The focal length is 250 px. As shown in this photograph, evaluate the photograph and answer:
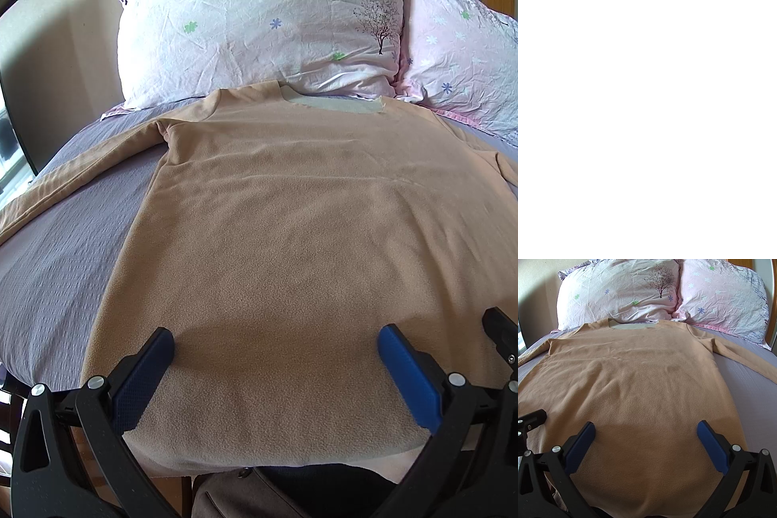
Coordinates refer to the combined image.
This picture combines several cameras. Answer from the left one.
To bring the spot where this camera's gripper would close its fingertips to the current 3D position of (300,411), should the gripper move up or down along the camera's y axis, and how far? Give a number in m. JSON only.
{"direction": "down", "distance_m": 0.032}

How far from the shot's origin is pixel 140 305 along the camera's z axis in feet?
0.41

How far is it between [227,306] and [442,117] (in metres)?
0.56

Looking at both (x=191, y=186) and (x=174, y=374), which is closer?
(x=174, y=374)

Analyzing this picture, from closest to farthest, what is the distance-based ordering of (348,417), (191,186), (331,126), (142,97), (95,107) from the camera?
(348,417)
(191,186)
(331,126)
(142,97)
(95,107)

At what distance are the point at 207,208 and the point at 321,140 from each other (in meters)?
0.14

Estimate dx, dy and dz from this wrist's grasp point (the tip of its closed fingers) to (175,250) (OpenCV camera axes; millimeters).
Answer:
(-61, -40, 19)

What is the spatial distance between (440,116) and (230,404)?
585 millimetres

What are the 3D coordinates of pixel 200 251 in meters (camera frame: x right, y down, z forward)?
(-0.036, -0.004, 0.147)

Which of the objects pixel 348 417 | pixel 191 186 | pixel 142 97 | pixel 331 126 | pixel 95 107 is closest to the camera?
pixel 348 417

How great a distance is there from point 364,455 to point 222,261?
129 millimetres

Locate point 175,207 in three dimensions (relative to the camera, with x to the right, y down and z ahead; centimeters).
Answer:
(-6.3, -3.8, 17.3)

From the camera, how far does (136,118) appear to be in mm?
340

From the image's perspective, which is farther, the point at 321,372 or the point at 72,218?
the point at 72,218

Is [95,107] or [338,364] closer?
[338,364]

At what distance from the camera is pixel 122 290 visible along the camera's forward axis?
0.422ft

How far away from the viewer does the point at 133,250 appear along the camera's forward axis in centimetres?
14.5

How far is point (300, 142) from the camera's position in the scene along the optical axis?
218 millimetres

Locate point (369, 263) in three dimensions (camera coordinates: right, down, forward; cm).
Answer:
(6.4, 0.3, 13.4)

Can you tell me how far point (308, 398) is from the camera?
9.5 cm

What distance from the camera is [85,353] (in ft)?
0.37

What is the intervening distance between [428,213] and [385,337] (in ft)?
0.39

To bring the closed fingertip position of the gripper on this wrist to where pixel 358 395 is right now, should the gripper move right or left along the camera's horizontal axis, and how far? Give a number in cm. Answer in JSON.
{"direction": "right", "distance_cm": 3.6}

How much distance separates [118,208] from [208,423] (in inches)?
7.06

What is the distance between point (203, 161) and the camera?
20.4 cm

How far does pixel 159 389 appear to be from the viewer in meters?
0.10

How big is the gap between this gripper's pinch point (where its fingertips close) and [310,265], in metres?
0.04
